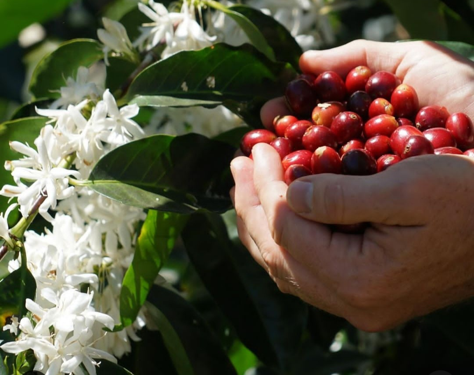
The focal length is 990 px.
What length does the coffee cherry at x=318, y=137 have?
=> Approximately 0.016 m
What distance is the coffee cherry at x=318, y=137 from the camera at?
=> Approximately 0.467 m
